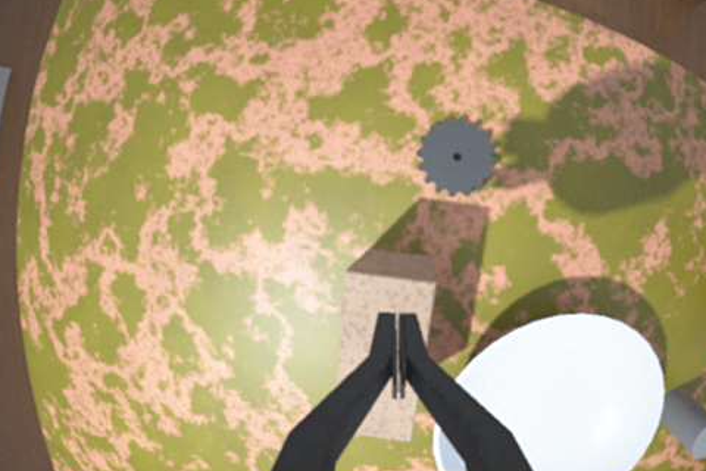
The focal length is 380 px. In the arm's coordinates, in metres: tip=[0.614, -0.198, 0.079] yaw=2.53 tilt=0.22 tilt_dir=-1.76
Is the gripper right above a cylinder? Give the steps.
Cylinder: pixel (692, 423)
Going straight down, the gripper lands at: (403, 291)
Gap right in the image ~ 0.225 m
Gap up in the image ~ -0.105 m
Image right, in the arm's axes = (cos(yaw), sin(yaw)) = (cos(2.53), sin(2.53)) = (-0.819, 0.574)
Image up, in the arm's axes = (-sin(yaw), cos(yaw)) = (-0.574, -0.819)
Move = gap right * image right + gap up * image up = 0.225 * (-0.819, 0.574) + (-0.105) * (-0.574, -0.819) = (-0.124, 0.215) m
Target = tip + move = (0.614, -0.198) + (-0.124, 0.215) = (0.490, 0.017) m
Distance to move = sqrt((-0.124)**2 + 0.215**2) = 0.248 m
Lined up (within 0.02 m)? 0.248 >= 0.02, so no
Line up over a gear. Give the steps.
Gear: pixel (462, 146)
Going straight down, the gripper lands at: (403, 291)
Gap right in the image ~ 0.031 m
Gap up in the image ~ 0.076 m
Image right, in the arm's axes = (cos(yaw), sin(yaw)) = (cos(2.53), sin(2.53)) = (-0.819, 0.574)
Image up, in the arm's axes = (-sin(yaw), cos(yaw)) = (-0.574, -0.819)
Move = gap right * image right + gap up * image up = 0.031 * (-0.819, 0.574) + 0.076 * (-0.574, -0.819) = (-0.069, -0.044) m
Target = tip + move = (0.614, -0.198) + (-0.069, -0.044) = (0.545, -0.242) m
Distance to move = sqrt((-0.069)**2 + (-0.044)**2) = 0.082 m
Lined up to begin with (within 0.02 m)? 0.082 >= 0.02, so no
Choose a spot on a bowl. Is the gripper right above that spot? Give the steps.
Bowl: pixel (568, 399)
Going straight down, the gripper lands at: (403, 291)
Gap right in the image ~ 0.126 m
Gap up in the image ~ -0.100 m
Image right, in the arm's axes = (cos(yaw), sin(yaw)) = (cos(2.53), sin(2.53)) = (-0.819, 0.574)
Image up, in the arm's axes = (-sin(yaw), cos(yaw)) = (-0.574, -0.819)
Move = gap right * image right + gap up * image up = 0.126 * (-0.819, 0.574) + (-0.100) * (-0.574, -0.819) = (-0.046, 0.154) m
Target = tip + move = (0.614, -0.198) + (-0.046, 0.154) = (0.568, -0.044) m
Distance to move = sqrt((-0.046)**2 + 0.154**2) = 0.161 m
Lined up (within 0.02 m)? 0.161 >= 0.02, so no
